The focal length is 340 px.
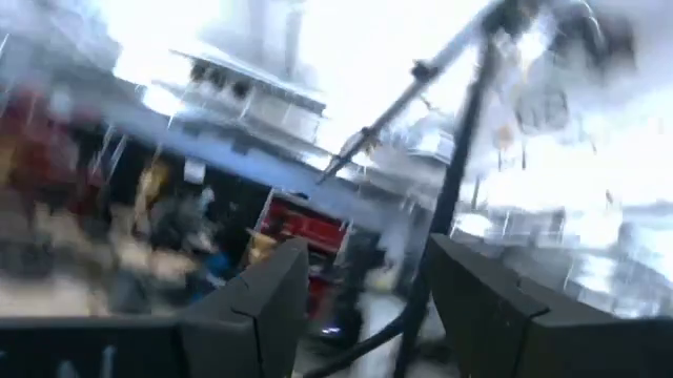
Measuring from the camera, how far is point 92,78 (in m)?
3.144

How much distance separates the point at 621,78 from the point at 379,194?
99.91 inches

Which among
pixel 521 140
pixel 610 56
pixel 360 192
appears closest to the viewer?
pixel 610 56

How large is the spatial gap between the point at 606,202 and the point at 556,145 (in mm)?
845

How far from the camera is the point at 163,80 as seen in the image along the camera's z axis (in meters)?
3.477

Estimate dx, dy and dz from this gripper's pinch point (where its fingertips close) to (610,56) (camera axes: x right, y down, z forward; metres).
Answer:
(1.788, -0.924, 2.124)

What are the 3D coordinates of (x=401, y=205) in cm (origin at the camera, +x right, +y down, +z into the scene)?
(74.8, 15.7, 412.8)

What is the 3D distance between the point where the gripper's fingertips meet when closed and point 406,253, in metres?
3.895

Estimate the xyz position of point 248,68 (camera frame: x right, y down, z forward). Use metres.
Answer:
(-0.962, -1.313, 3.602)

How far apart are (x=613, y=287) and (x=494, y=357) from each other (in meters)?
3.815

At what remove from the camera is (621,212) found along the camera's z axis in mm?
3136

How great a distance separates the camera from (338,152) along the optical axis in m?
4.054

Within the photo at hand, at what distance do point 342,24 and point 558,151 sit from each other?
2184 millimetres

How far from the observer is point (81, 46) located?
310.0cm

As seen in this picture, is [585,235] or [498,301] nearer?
[498,301]

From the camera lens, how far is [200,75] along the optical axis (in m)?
3.597

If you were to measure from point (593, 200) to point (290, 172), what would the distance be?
10.364 ft

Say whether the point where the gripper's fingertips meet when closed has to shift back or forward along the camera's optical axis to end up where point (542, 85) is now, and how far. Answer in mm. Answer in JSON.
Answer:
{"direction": "forward", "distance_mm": 2468}

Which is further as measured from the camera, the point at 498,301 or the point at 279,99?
the point at 279,99

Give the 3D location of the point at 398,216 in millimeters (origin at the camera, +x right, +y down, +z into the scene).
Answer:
(704, 294, 4096)

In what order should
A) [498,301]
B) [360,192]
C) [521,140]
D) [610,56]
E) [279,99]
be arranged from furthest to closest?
[360,192], [279,99], [521,140], [610,56], [498,301]

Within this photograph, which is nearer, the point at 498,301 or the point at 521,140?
the point at 498,301

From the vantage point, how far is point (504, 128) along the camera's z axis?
9.931ft

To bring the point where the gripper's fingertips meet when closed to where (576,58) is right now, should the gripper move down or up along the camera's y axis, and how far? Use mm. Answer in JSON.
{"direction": "up", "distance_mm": 944}

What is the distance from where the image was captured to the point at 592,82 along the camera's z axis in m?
2.414

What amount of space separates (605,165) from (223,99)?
3720mm

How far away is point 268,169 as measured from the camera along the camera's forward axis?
3944 mm
